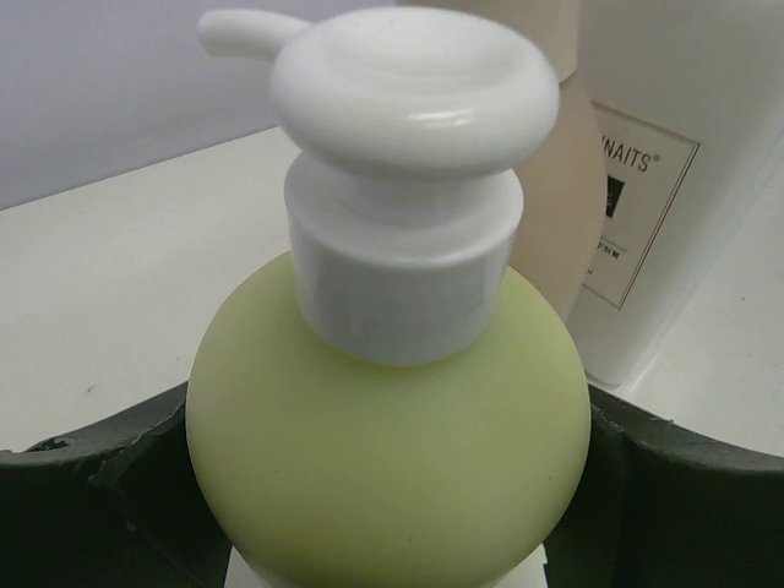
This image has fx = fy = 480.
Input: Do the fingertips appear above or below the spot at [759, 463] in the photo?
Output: Above.
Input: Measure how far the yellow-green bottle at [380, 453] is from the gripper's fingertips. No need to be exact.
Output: 3 in.
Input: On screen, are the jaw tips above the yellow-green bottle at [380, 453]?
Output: Yes.
